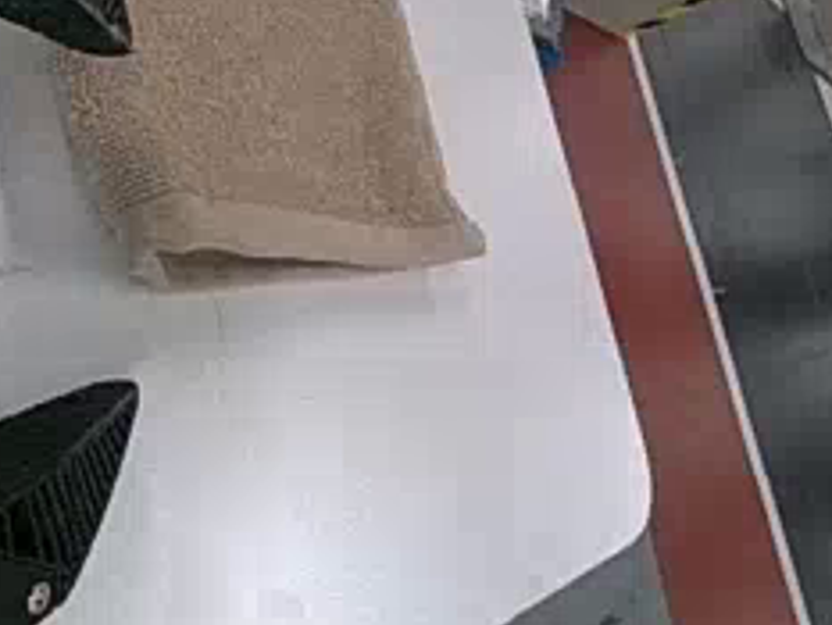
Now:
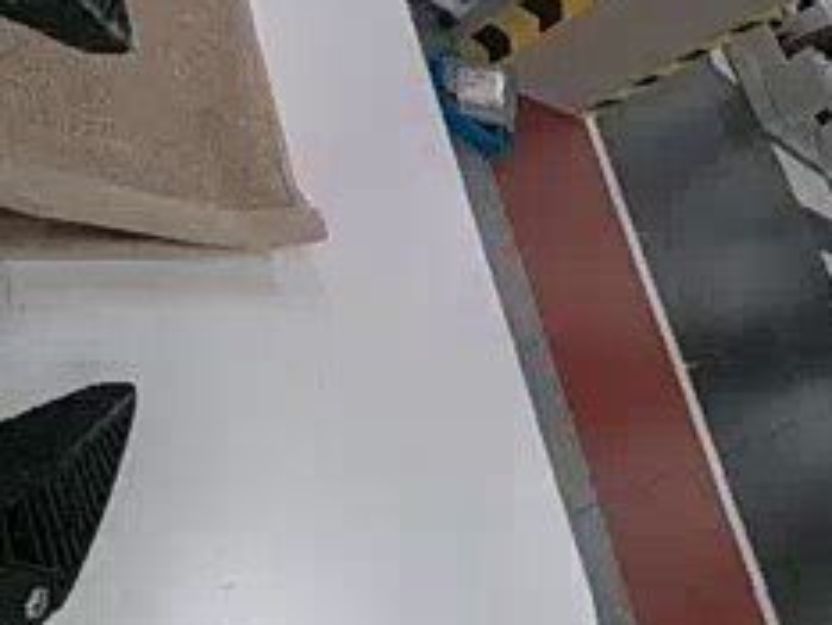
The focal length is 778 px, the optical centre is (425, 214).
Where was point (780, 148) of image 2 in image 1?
[822, 79]
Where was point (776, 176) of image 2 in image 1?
[817, 109]
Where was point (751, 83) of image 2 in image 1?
[798, 10]
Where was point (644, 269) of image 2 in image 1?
[677, 194]
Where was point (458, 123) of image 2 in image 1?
hidden
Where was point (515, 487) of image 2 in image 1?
[582, 347]
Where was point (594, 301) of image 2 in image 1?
[626, 222]
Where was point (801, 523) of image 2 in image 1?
[815, 449]
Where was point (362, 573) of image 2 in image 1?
[448, 401]
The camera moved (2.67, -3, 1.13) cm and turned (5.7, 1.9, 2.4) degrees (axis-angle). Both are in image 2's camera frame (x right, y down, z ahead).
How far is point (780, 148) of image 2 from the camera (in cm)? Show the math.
In image 1: (822, 79)
Lens distortion: small
Corrected for the turn = (822, 79) rotated by (-5.7, -1.9, -2.4) degrees = (781, 144)
Disparity in y = 144 - 148 = -4 px, too small to triangulate
Depth ≈ 649.0 cm
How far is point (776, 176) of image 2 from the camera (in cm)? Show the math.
In image 1: (817, 109)
Lens distortion: small
Corrected for the turn = (817, 109) rotated by (-5.7, -1.9, -2.4) degrees = (779, 173)
Disparity in x = 779 - 776 = 3 px, too small to triangulate
Depth ≈ 573.5 cm
